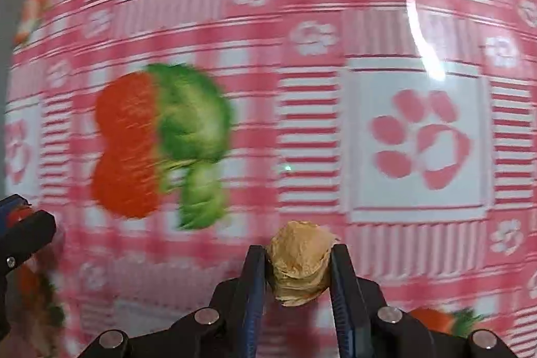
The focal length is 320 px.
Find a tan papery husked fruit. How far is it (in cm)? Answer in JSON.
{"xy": [298, 270], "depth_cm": 10.1}
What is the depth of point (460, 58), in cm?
13.1
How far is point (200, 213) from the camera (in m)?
0.144
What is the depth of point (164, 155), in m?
0.145
